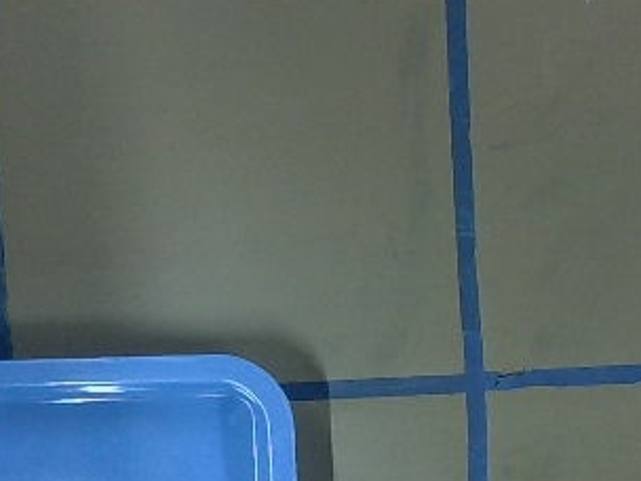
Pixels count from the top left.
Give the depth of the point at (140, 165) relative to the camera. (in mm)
519
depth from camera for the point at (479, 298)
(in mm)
499
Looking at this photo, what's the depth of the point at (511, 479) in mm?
498
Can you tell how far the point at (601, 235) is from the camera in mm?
490
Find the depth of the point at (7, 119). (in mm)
527
